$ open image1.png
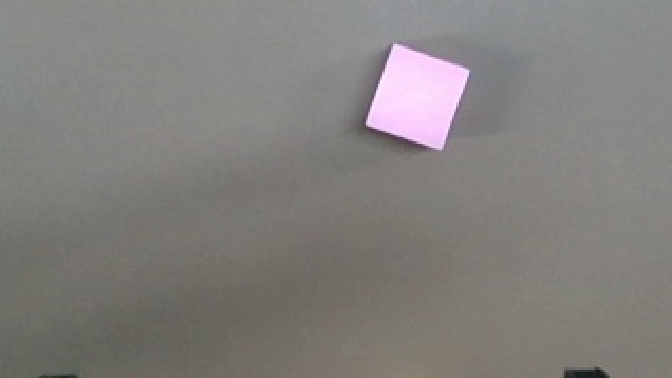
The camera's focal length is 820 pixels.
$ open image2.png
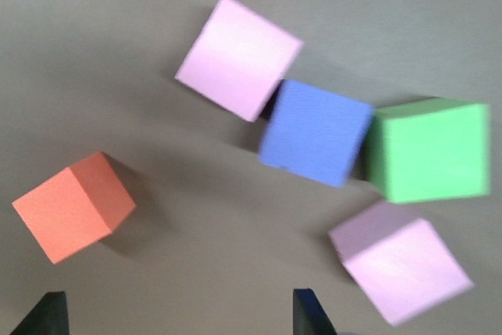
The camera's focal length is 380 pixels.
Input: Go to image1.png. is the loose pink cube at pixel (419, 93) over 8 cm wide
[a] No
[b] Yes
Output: a
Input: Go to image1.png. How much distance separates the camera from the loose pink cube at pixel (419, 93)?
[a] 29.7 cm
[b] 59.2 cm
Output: b
